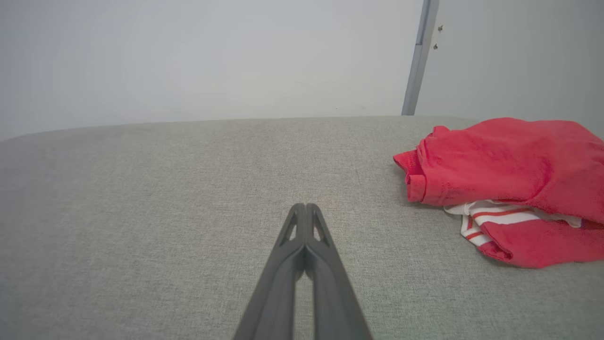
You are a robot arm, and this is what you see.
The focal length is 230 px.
the garment near (509, 165) → the spot at (505, 262) length (centimetres): 8.6
depth to the spot at (406, 274) (centimetres): 17.3
the spot at (257, 89) camera depth (centimetres): 57.3
